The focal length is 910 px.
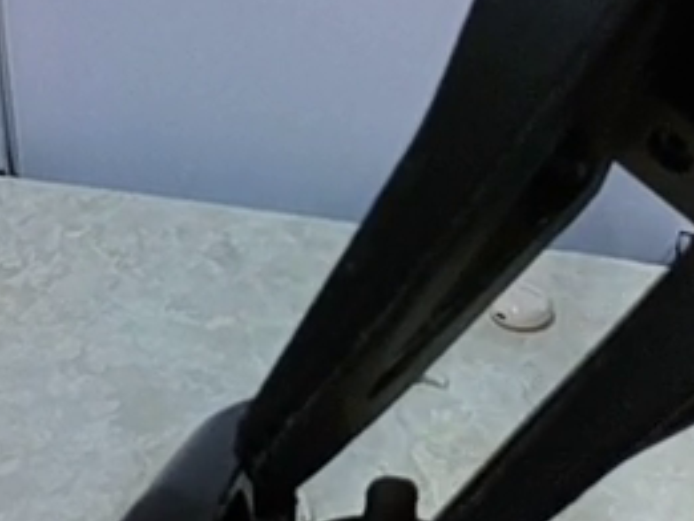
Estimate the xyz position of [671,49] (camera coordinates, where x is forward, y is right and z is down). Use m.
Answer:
(0.112, 0.043, -0.028)

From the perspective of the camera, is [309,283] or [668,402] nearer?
[668,402]

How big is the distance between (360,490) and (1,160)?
26.03 inches

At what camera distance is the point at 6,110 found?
0.96 m

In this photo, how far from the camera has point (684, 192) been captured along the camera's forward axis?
0.13 metres

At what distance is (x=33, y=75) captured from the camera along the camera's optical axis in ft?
3.08

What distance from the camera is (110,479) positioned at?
519mm

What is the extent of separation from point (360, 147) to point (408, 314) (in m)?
0.81

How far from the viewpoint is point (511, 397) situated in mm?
604

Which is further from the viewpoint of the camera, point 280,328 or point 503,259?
point 280,328

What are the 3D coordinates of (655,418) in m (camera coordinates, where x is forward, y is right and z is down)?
(0.070, 0.025, 0.013)

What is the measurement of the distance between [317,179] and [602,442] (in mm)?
839

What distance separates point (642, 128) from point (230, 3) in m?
0.77

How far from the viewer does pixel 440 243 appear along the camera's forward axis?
7.7cm

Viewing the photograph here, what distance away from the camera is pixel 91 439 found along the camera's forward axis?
550 millimetres

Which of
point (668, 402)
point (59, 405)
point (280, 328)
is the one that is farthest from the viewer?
point (280, 328)

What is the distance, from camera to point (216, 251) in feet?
2.55

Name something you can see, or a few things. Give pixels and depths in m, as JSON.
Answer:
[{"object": "small black earbud", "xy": [392, 509], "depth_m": 0.102}]
